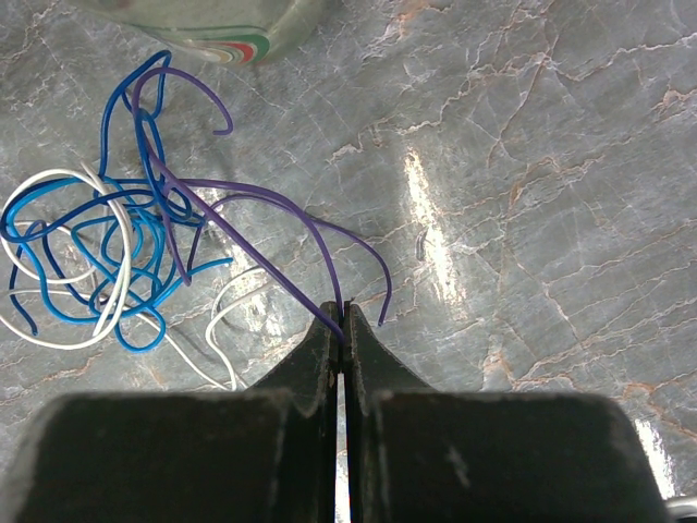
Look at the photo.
What's the camera depth reading for the spot at pixel (403,236) (centimetres)? Return JSON. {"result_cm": 19.1}
From where this photo was taken, how far away is the spot at pixel (655,96) (centimetres)? Return JSON. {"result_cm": 16.9}
Is the spot at pixel (675,446) less than 11 cm from the camera? Return JSON. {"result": false}
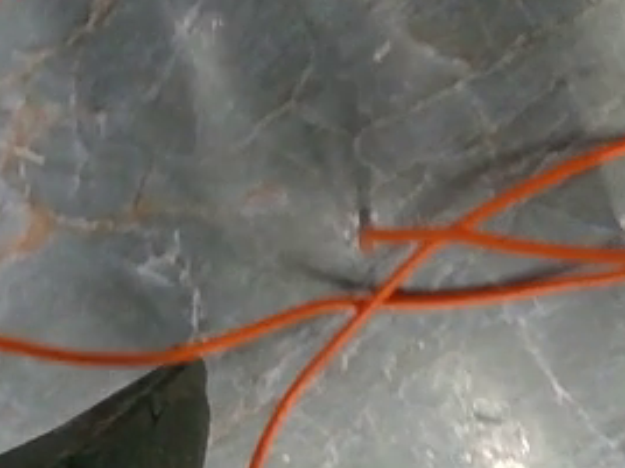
What's the camera depth reading for the spot at pixel (427,394) (centimetres)? Return JSON. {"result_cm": 16.3}
From where this photo was taken, how far away is the spot at pixel (432,103) (centimetres)? Return JSON. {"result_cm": 13.1}
Is the spot at pixel (159,215) less than 30 cm from the camera? Return JSON. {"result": true}
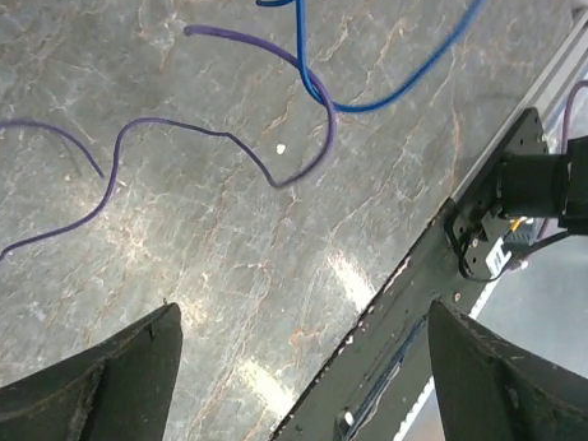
What's the camera depth reading for the spot at pixel (305,407) (centimetres)? Return JSON. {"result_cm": 36.2}
From where this photo was taken, how far away is the spot at pixel (296,46) (centimetres)? Return JSON. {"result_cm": 34.1}
Is the spot at pixel (15,131) less than 15 cm from the camera? Return JSON. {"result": false}
